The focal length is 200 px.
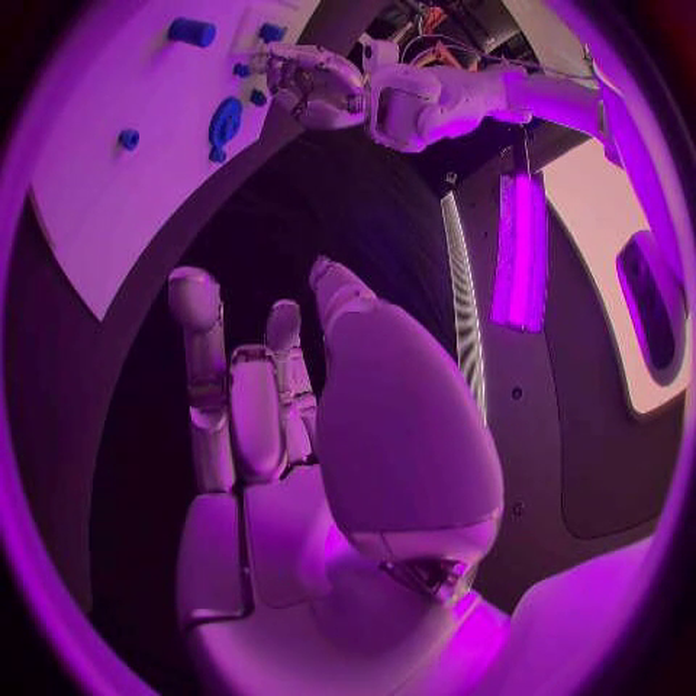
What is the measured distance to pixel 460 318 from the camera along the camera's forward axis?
5.011 feet

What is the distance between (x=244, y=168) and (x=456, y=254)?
6.836 feet

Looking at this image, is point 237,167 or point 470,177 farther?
point 470,177

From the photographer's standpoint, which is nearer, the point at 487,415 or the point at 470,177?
the point at 487,415

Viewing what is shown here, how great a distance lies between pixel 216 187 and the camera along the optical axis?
0.276 metres

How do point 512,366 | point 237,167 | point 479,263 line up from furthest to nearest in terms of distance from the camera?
point 479,263 → point 512,366 → point 237,167

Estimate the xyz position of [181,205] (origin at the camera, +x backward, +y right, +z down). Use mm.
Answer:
(-201, -233, -167)

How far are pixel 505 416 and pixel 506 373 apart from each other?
0.804ft

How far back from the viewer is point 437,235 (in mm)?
1819

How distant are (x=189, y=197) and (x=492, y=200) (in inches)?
97.95

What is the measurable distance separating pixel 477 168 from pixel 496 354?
2.067 meters

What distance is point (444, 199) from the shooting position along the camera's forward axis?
2.236 m

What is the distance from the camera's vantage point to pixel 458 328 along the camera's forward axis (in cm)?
150.3

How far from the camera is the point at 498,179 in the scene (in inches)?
57.63

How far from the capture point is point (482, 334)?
1.341 metres

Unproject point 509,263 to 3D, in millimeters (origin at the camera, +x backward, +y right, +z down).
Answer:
(-372, 422, -173)

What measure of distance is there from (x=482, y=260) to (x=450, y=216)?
33.48 inches

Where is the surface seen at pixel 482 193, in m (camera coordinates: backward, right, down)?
(-1.655, 1.605, -1.426)

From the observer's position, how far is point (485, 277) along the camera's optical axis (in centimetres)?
143.7

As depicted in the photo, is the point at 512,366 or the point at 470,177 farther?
the point at 470,177

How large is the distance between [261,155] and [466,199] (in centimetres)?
252.1

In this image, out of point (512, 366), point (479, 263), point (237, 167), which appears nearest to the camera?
point (237, 167)

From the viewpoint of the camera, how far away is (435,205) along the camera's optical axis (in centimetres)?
211.4
